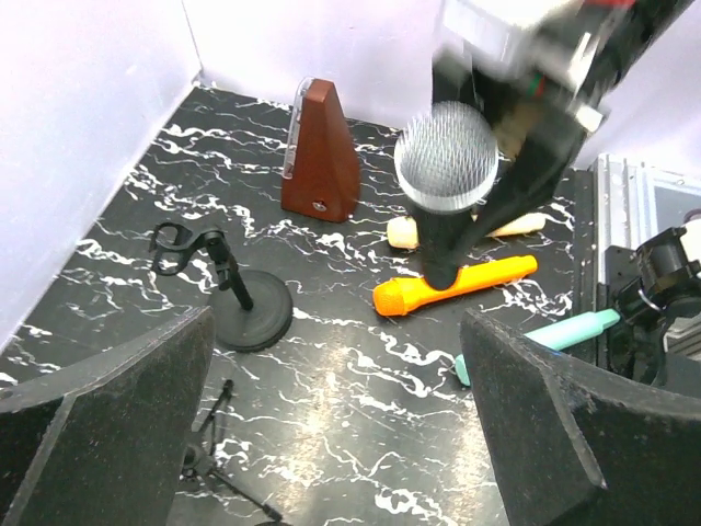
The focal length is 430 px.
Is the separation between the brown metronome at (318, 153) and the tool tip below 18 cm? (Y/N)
N
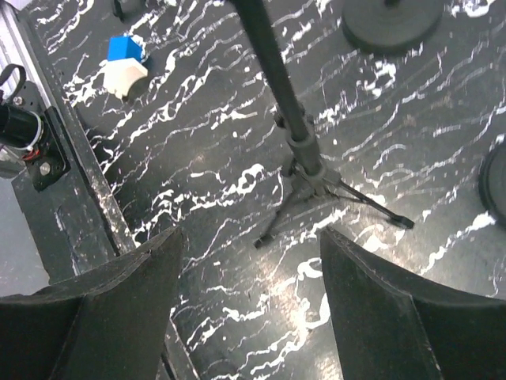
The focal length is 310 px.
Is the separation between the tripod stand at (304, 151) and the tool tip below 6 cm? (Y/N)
N
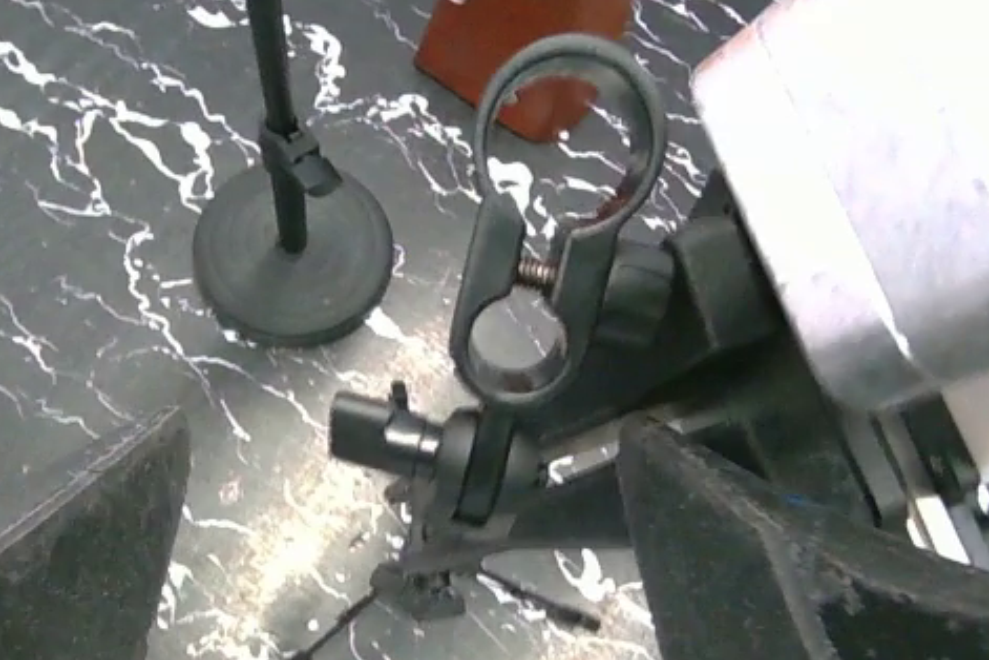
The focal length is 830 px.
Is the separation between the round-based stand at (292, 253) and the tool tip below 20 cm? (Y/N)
N
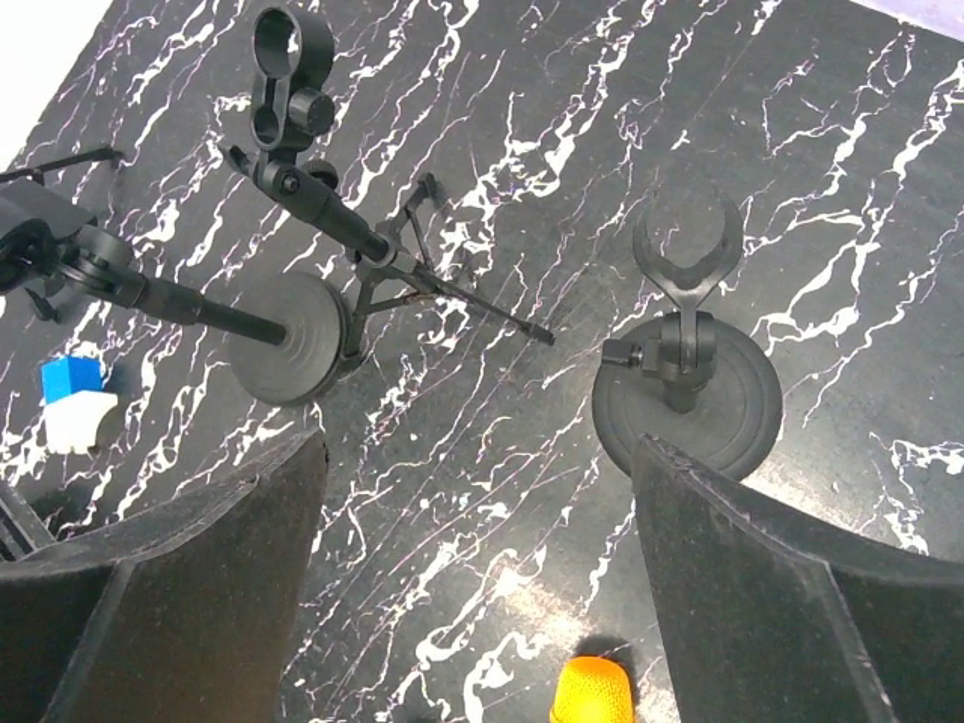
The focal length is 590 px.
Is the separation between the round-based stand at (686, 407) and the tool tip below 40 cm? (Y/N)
Y
